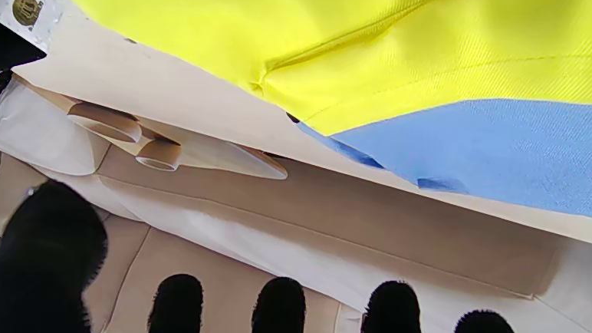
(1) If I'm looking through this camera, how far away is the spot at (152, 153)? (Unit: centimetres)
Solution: 78.1 cm from the camera.
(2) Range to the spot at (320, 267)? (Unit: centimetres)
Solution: Maybe 55.2 cm.
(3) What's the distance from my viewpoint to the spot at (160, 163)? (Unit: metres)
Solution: 0.763 m, roughly.
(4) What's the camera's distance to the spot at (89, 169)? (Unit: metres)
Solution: 0.810 m from the camera.
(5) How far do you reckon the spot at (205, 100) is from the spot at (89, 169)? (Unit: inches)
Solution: 16.4 in or so.
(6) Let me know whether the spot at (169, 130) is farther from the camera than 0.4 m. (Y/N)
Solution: Y.
